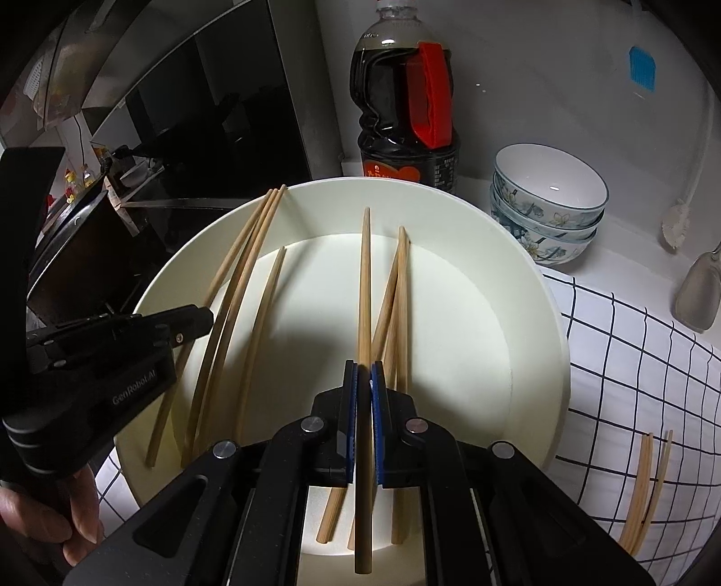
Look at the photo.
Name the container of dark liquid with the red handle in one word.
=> Bottle
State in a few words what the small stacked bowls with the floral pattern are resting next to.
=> The large pale basin
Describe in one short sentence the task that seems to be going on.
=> A gripper is picking up or sorting wooden chopsticks.
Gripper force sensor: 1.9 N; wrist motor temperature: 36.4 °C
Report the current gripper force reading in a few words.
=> 1.9 N
is point (434, 141) closer than 8.8 cm to the camera
(Y/N)
=> N
Need depth of the soy sauce bottle located at (406, 103) from the camera. Measure in cm.
=> approximately 18.9 cm
